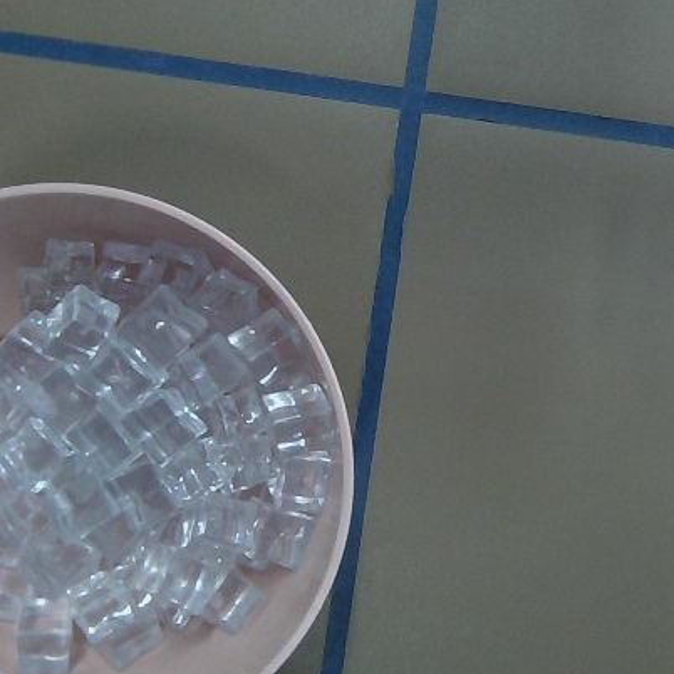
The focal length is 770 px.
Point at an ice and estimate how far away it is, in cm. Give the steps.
Location: (44, 626)
Edges: (17, 637), (71, 637)
Apparent size = 71 − 17 = 54 px
Actual size ≈ 2.1 cm
Depth = focal length × actual size ÷ apparent size = 770 × 2.1 ÷ 54 = 29.9 cm
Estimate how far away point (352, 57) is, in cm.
36.0
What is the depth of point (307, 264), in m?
0.363
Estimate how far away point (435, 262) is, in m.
0.364
